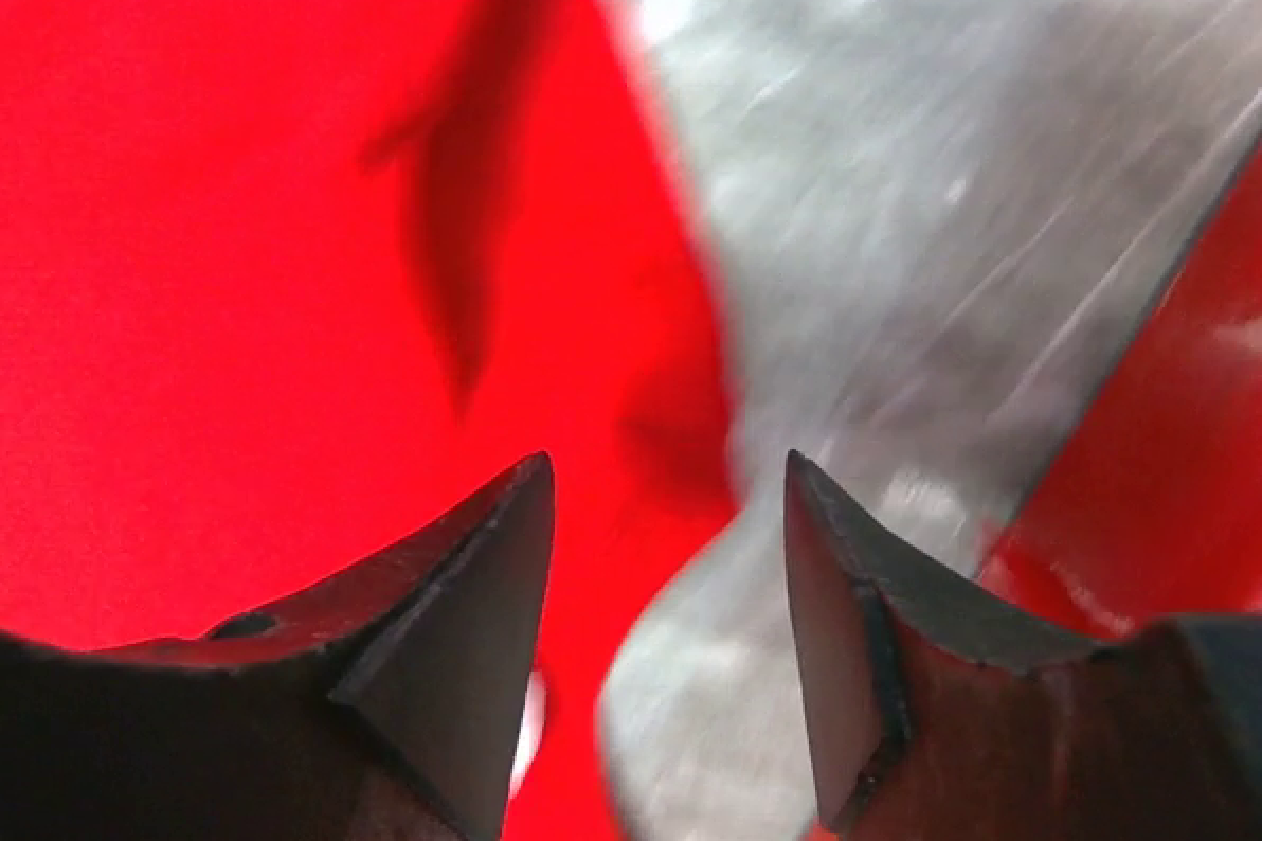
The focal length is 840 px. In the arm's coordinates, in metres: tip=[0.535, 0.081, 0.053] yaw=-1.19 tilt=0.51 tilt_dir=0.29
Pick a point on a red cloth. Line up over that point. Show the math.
Red cloth: at (346, 248)
Going straight down, the gripper lands at: (663, 401)
Error right in the picture ≈ -0.060 m
Error up in the picture ≈ 0.035 m
Picture right, in the arm's axes = (cos(yaw), sin(yaw)) = (cos(-1.19), sin(-1.19)) = (0.372, -0.928)
Picture up, in the arm's axes = (-sin(yaw), cos(yaw)) = (0.928, 0.372)
Move = error right × picture right + error up × picture up = -0.060 × (0.372, -0.928) + 0.035 × (0.928, 0.372) = (0.010, 0.069) m
Target = tip + move = (0.535, 0.081) + (0.010, 0.069) = (0.545, 0.150) m
Distance to move = √(0.010² + 0.069²) = 0.070 m
Lined up before moving (within 0.02 m)? 0.070 ≥ 0.02, so no
